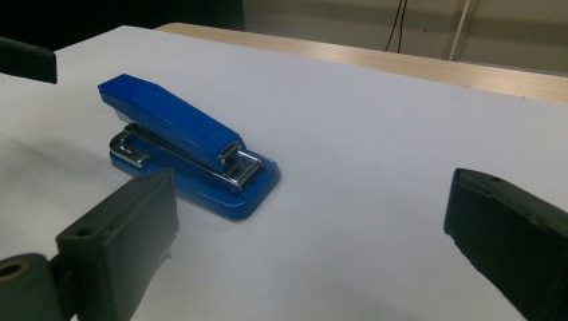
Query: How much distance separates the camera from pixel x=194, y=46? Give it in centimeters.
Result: 40.5 cm
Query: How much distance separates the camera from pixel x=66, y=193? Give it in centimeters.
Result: 20.5 cm
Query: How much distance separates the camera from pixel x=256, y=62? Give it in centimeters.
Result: 34.5 cm
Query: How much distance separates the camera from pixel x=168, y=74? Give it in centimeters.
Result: 34.3 cm
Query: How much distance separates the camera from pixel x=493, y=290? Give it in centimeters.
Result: 13.0 cm
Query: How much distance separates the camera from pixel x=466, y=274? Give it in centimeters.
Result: 13.7 cm
